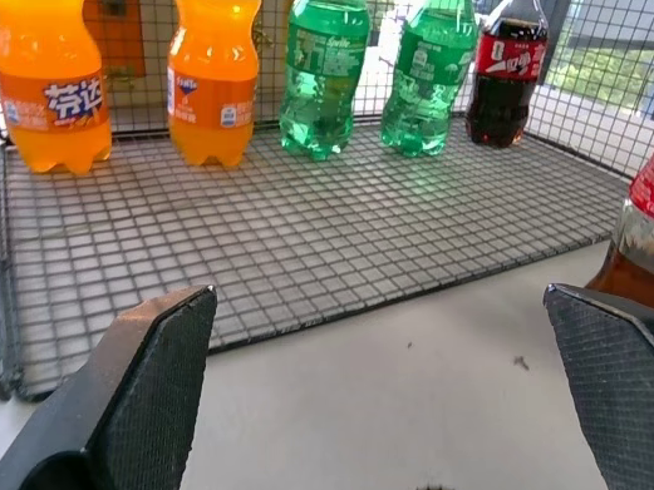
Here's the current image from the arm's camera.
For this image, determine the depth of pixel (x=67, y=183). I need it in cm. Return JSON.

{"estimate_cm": 32.4}

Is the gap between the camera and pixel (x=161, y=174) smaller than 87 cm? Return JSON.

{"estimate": true}

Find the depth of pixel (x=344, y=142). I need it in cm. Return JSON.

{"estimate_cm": 42.6}

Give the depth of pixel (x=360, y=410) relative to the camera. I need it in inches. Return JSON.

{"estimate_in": 7.7}

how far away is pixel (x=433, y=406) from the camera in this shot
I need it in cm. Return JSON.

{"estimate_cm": 20.0}

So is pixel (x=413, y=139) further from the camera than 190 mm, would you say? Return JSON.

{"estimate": true}

